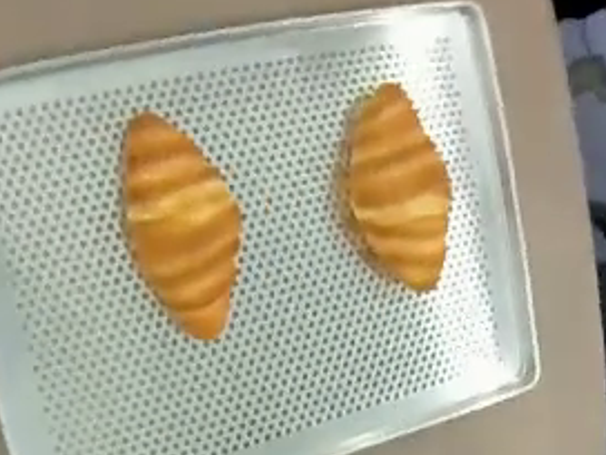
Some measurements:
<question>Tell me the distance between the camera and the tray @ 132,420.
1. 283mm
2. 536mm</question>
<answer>2</answer>
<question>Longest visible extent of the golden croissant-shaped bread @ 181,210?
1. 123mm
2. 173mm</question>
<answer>1</answer>
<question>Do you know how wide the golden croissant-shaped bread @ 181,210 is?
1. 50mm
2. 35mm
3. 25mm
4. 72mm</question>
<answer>4</answer>
